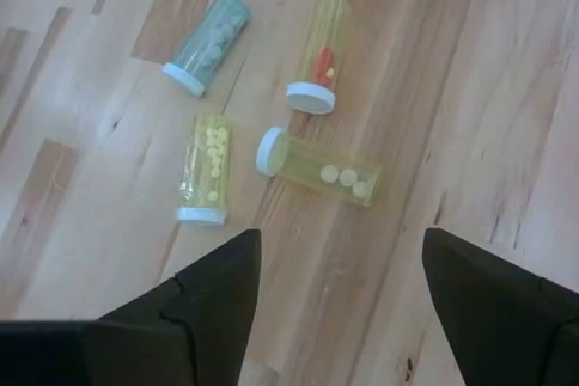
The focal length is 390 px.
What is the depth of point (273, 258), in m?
0.213
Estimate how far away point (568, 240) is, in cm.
17.7
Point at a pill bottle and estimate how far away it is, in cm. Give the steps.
Location: (194, 62)
Edge pixels: (194, 31), (225, 54)
Apparent size = sqrt((225 - 194)**2 + (54 - 31)**2) = 39 px
Physical size ~ 2.3 cm
Depth = focal length * physical size / apparent size = 390 * 2.3 / 39 = 23.0 cm
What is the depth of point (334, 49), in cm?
23.0
